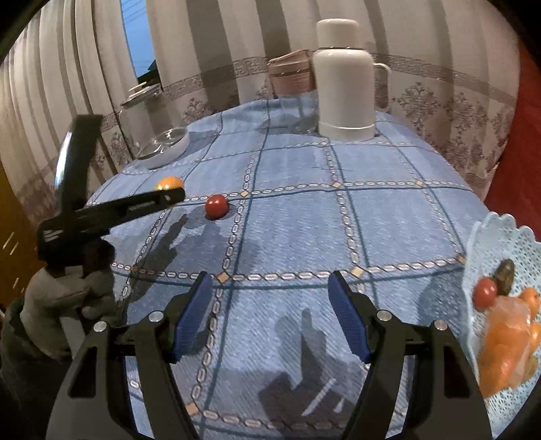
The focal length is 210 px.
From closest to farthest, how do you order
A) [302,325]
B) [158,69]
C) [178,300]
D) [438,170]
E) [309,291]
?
[178,300], [302,325], [309,291], [438,170], [158,69]

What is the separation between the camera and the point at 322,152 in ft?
1.060

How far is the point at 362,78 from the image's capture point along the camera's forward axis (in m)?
0.270

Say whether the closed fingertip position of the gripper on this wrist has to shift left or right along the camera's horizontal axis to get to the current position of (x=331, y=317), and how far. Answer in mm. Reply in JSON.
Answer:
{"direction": "right", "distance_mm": 50}

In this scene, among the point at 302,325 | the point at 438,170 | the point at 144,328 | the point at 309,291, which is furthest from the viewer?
the point at 438,170

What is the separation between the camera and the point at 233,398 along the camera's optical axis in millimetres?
109

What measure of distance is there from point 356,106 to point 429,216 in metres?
0.235

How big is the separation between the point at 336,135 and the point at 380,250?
0.264m

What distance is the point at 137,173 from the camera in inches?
17.04

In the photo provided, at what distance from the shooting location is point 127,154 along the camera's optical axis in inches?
22.62

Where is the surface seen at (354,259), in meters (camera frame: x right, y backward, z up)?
(0.081, -0.180, -0.035)

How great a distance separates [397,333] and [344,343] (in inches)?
3.35

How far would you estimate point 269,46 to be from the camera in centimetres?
42.4

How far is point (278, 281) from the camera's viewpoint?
0.181 meters

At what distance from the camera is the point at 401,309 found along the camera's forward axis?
13.4 centimetres

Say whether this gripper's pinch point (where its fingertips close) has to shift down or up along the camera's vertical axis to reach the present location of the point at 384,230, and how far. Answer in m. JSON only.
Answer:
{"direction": "up", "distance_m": 0.027}

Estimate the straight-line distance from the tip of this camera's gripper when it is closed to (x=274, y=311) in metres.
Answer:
0.050

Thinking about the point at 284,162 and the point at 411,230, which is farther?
the point at 284,162

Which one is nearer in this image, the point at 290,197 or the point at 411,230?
the point at 411,230

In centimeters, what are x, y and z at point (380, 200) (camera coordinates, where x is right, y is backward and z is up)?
(13.8, -22.7, 2.6)

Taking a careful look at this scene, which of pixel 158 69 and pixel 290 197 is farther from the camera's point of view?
pixel 158 69

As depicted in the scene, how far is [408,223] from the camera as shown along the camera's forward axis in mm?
194

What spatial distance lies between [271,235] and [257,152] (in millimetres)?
196

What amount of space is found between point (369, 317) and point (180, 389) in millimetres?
151

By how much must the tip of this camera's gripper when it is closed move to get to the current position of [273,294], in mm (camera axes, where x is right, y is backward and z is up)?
(4, -43, -27)

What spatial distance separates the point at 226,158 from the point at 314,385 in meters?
0.362

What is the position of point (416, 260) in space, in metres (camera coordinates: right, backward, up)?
(0.145, -0.162, -0.038)
